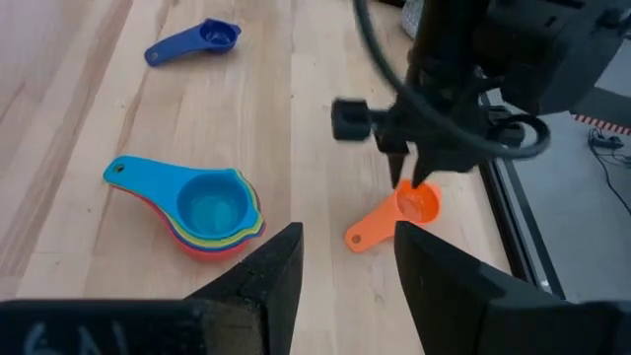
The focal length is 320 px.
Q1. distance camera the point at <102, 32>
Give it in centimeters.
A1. Roughly 41.4 cm.

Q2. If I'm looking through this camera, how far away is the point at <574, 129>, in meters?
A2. Roughly 2.264 m.

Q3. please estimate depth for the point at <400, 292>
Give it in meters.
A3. Roughly 0.362 m.

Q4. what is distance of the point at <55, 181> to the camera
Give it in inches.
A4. Roughly 12.3 in.

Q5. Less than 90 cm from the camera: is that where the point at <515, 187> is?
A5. No.

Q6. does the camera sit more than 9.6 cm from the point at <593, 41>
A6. Yes.

